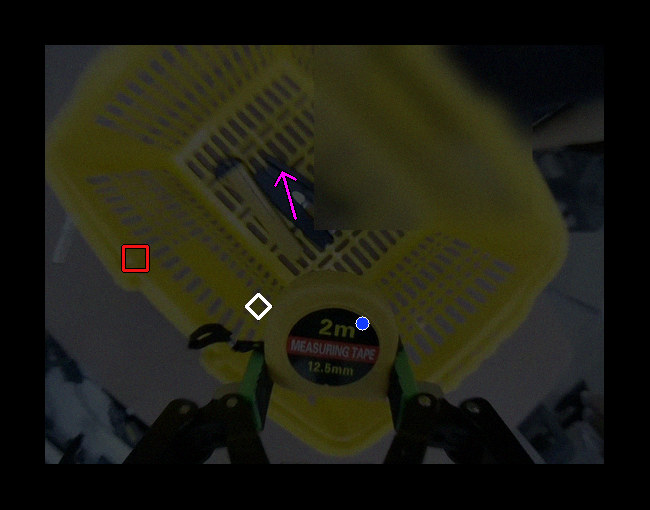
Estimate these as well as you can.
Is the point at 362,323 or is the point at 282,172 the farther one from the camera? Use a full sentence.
Of the pair the point at 362,323 and the point at 282,172, the one farther out is the point at 282,172.
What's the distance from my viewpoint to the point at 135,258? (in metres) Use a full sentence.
Looking through the camera, the point at 135,258 is about 0.187 meters away.
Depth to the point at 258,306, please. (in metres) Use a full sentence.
The point at 258,306 appears at a camera distance of 0.281 meters.
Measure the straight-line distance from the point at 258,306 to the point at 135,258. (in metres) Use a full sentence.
The distance separating the point at 258,306 and the point at 135,258 is roughly 0.123 meters.
